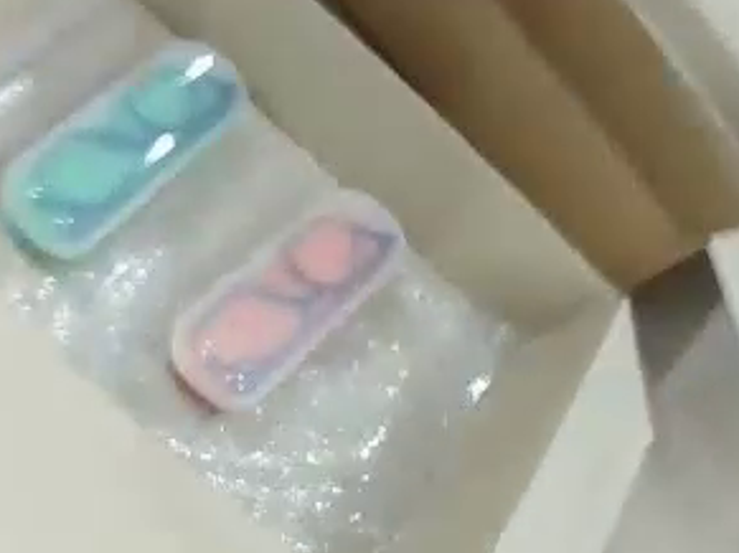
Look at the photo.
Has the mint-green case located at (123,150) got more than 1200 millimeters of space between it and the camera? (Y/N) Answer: N
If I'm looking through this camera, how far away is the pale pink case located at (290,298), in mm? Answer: Approximately 536 millimeters
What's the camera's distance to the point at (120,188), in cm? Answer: Approximately 48.6 centimeters
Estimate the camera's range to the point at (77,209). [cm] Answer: Approximately 47.2 centimeters
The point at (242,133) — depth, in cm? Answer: Approximately 56.7 centimeters
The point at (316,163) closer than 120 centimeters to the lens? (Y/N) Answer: Y
